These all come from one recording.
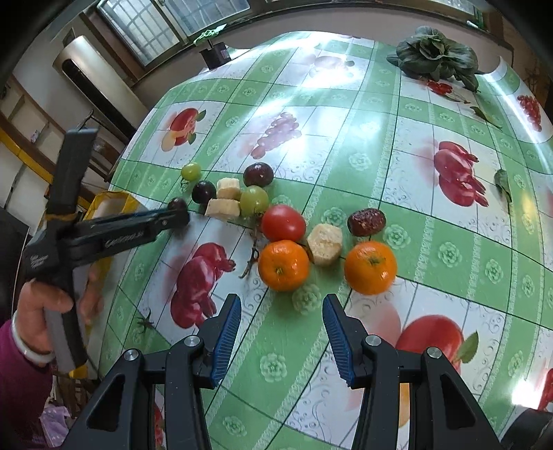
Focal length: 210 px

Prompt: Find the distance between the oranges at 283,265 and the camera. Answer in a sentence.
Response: The camera is 13.9 centimeters from the oranges at 283,265.

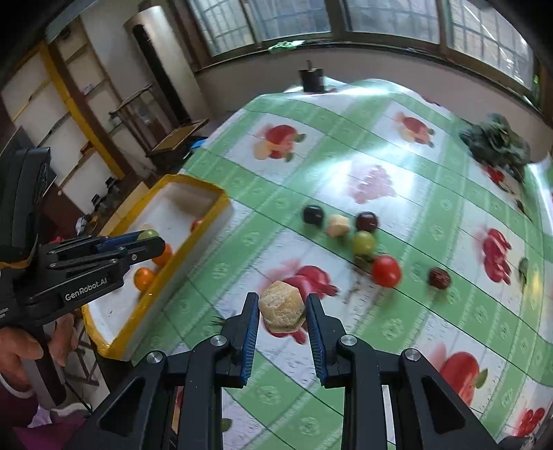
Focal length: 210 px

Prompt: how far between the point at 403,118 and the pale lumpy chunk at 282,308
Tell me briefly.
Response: Roughly 45.3 centimeters in a straight line.

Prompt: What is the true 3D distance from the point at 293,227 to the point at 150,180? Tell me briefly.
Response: Roughly 208.6 centimeters.

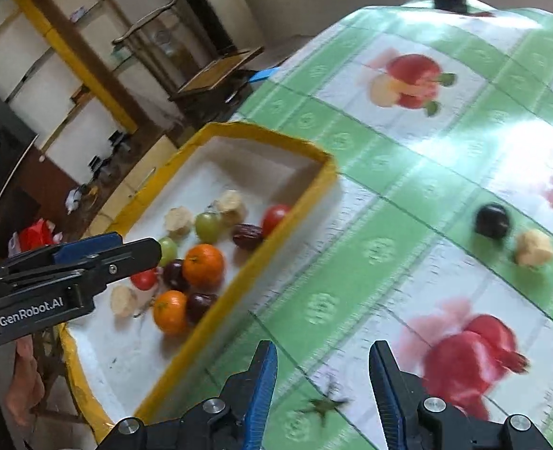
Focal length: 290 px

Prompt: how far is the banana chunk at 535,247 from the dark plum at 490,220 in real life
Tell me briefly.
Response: approx 3.7 centimeters

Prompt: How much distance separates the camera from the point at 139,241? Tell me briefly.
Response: 16.3 centimeters.

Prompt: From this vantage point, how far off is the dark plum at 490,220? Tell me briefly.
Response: About 15.8 centimeters.

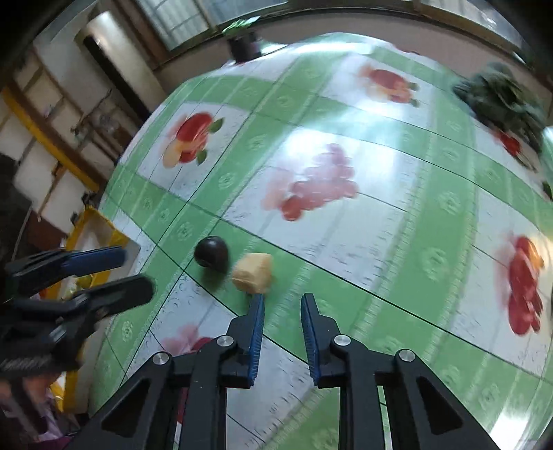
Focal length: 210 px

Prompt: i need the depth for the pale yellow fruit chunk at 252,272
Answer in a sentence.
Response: The camera is 13.6 centimeters from the pale yellow fruit chunk at 252,272.

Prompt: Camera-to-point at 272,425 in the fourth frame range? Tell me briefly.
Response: 10.6 centimeters or so.

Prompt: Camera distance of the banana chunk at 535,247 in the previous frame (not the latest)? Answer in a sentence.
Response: The depth is 12.9 centimeters.

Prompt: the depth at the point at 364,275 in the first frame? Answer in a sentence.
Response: Its depth is about 12.2 centimeters.

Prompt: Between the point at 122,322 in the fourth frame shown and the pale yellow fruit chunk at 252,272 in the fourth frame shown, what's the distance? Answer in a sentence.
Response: It's about 17.6 centimeters.

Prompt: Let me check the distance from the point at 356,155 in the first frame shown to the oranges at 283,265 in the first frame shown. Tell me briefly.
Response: Close to 13.6 centimeters.

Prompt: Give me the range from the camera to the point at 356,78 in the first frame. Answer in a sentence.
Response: Its depth is about 25.0 centimeters.

